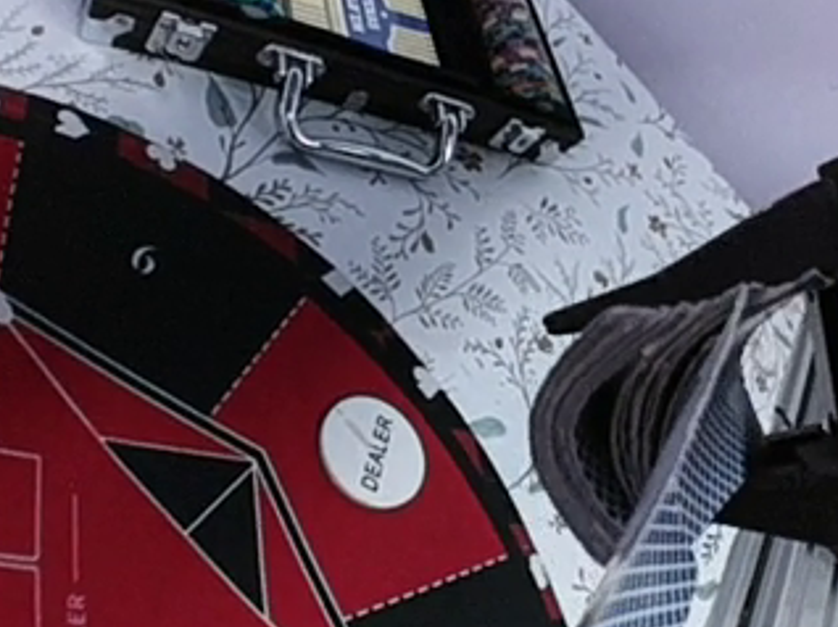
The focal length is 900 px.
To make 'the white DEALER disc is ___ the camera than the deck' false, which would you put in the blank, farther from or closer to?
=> closer to
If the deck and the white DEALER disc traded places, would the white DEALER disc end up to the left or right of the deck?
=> right
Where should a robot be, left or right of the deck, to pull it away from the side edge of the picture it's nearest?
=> left
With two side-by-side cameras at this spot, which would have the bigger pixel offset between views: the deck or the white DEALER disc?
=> the deck
